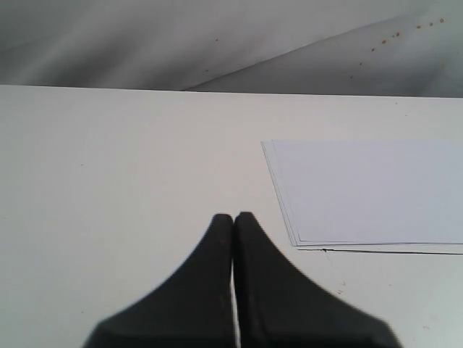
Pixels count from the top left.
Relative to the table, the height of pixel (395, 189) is 0 millimeters.
